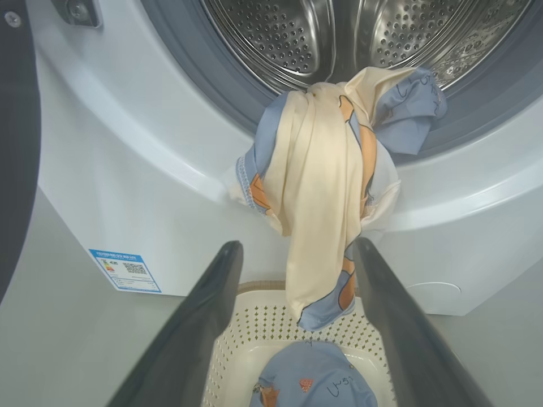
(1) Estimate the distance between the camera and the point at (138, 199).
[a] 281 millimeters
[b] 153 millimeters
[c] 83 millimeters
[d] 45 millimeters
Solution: a
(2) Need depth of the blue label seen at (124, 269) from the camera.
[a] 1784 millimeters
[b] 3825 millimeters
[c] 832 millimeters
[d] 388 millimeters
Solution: d
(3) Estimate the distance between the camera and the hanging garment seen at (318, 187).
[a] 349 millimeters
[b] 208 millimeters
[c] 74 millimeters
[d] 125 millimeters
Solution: b
